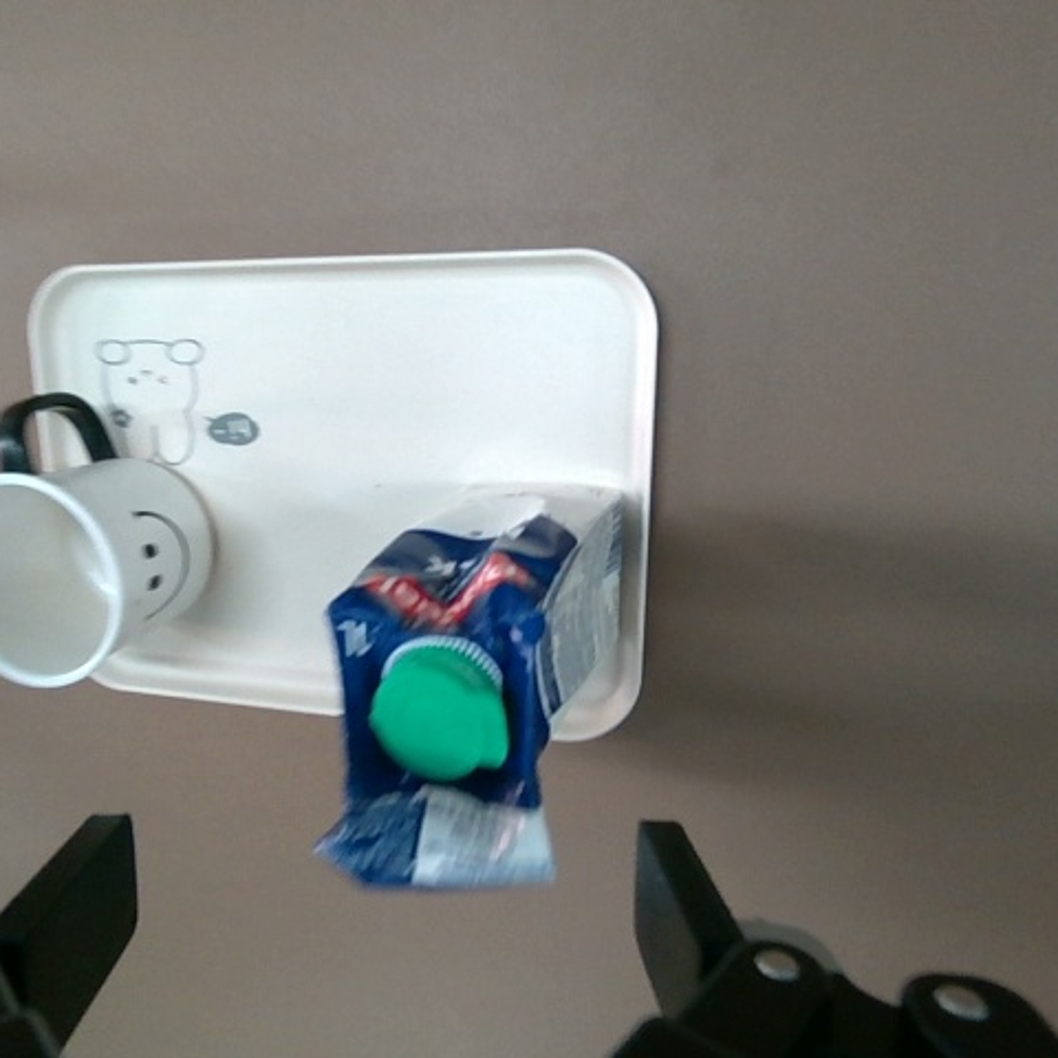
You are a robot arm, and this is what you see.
Question: What sign is the thin black handle's horizontal offset from centre if rightward counts as positive, negative or positive?
Answer: negative

Question: If I push the thin black handle from its left side, will it move toward the centre or away from the centre of the photo?
Answer: toward the centre

Question: Suppose a drawer is sized exactly for the cup. Could the green cap @ (437, 717) go in it?
Answer: yes

Question: Would the cup fit inside a box that only just holds the green cap @ (437, 717)?
Answer: no

Question: If the photo is cropped starting at the lower edge, would the green cap @ (437, 717) be removed before the thin black handle?
Answer: yes

Question: If this photo were flipped left-to-right, would the cup be to the left or right of the green cap @ (437, 717)?
Answer: right

